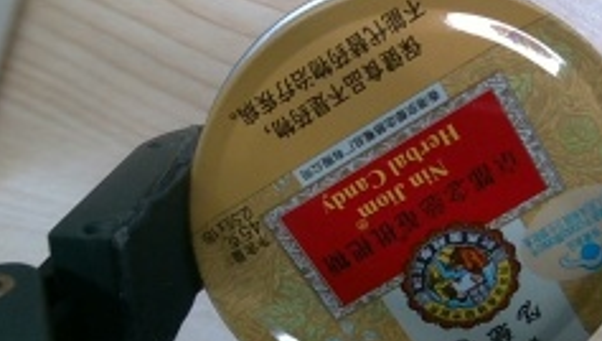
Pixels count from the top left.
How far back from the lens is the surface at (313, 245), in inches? That's 3.0in.
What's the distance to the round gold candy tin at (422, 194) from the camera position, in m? Approximately 0.071m.
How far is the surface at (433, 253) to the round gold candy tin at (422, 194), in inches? I get 0.3in.
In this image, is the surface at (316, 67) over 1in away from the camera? yes
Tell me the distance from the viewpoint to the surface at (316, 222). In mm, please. Looks like 74mm.
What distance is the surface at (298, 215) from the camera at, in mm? Its depth is about 74mm.
